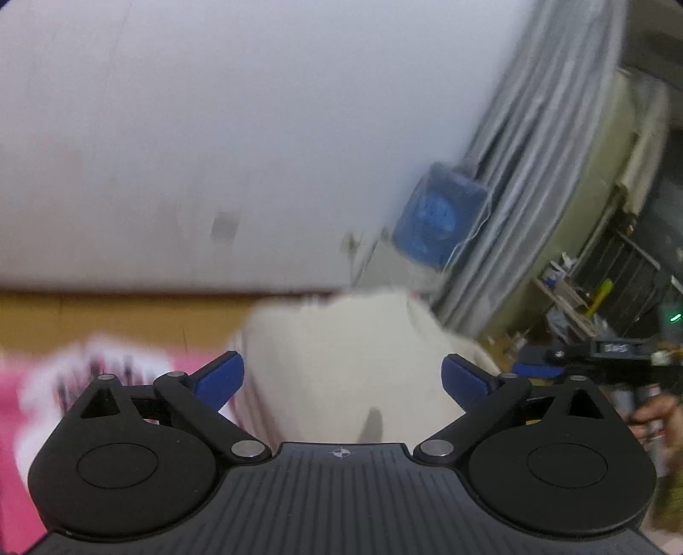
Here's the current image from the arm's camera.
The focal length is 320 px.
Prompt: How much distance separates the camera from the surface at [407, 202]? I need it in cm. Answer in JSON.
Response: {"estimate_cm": 125.3}

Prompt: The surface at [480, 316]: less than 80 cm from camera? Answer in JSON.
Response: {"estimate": false}

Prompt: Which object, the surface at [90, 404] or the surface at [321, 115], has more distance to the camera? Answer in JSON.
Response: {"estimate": "surface at [321, 115]"}

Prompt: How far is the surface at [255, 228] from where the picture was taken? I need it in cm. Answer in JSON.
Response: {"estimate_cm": 105.9}

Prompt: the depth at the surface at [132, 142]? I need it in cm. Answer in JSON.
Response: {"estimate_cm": 68.4}

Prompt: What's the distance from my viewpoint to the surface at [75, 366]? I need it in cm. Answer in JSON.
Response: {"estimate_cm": 25.9}

